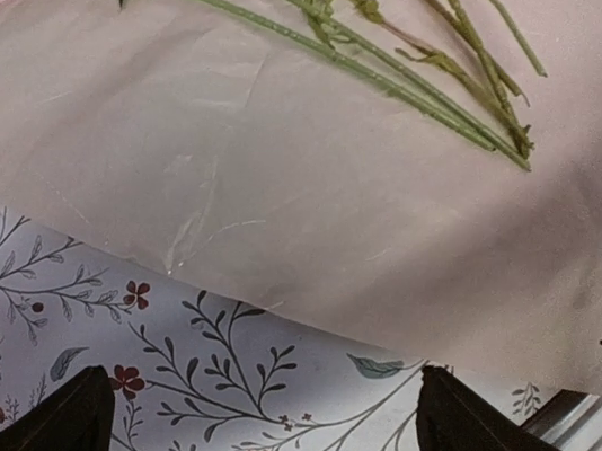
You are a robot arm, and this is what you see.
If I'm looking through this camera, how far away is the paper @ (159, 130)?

approximately 19.4 centimetres

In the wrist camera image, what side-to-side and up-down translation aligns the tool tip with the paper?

5.5 centimetres left; 3.6 centimetres up

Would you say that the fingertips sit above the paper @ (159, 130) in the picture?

no

